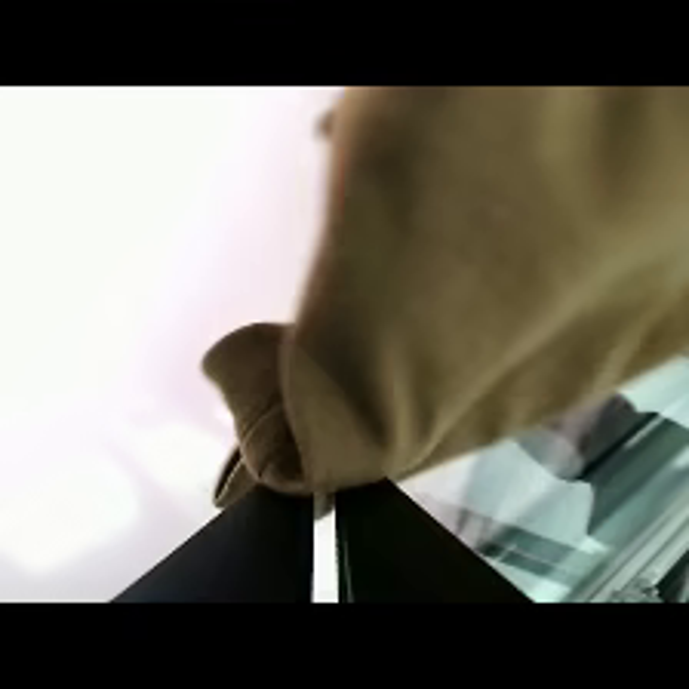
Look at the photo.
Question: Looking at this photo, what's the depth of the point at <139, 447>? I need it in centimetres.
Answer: 19.0

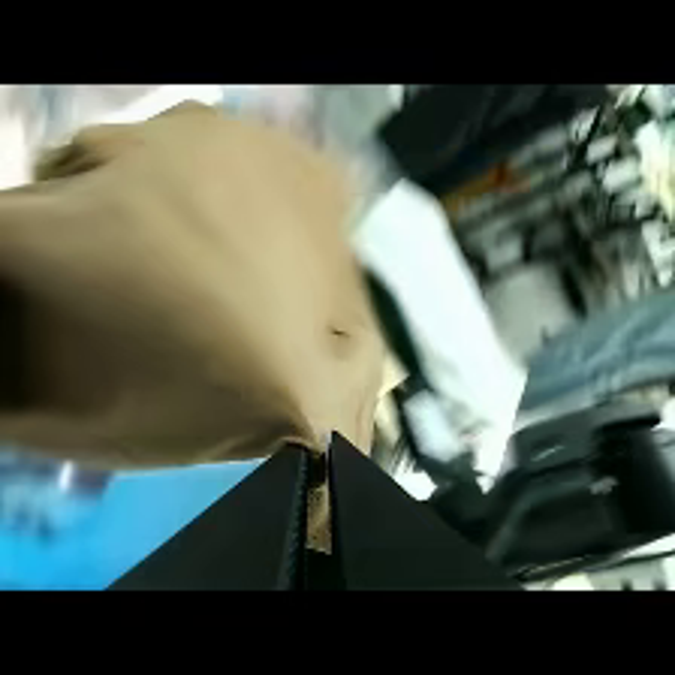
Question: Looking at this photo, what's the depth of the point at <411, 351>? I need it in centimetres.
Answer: 85.2

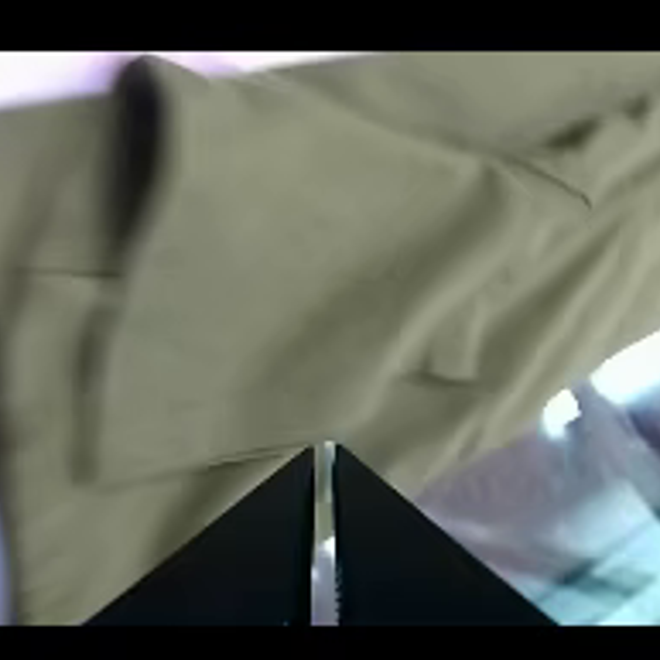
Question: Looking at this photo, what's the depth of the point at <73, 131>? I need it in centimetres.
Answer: 24.7

